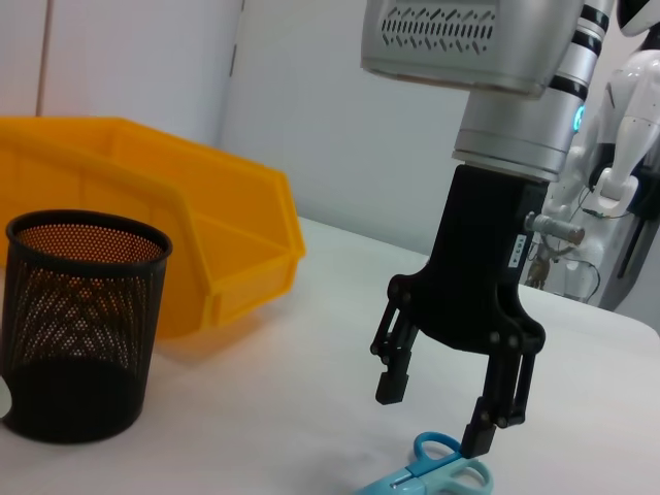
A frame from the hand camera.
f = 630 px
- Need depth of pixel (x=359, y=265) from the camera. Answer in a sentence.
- Measured from the camera, pixel (x=359, y=265) is 28.3 in away.
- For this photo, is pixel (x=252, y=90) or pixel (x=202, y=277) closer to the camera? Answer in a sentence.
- Comparing how far pixel (x=252, y=90) and pixel (x=202, y=277) are from the camera, the nearer is pixel (x=202, y=277).
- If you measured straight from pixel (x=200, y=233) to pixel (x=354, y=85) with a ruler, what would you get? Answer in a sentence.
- Taking depth into account, pixel (x=200, y=233) and pixel (x=354, y=85) are 14.7 in apart.
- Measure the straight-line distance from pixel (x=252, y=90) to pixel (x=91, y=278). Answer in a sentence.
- The distance separating pixel (x=252, y=90) and pixel (x=91, y=278) is roughly 24.3 in.
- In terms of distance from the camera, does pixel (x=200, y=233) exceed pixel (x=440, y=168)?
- No.
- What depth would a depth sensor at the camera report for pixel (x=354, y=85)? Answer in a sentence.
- Pixel (x=354, y=85) is at a depth of 32.6 in.
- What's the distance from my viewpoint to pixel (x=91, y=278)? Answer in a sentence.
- From the viewpoint of this photo, pixel (x=91, y=278) is 11.9 in away.
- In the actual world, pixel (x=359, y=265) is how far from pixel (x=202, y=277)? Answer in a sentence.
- From pixel (x=359, y=265) to pixel (x=202, y=277) it is 13.2 in.
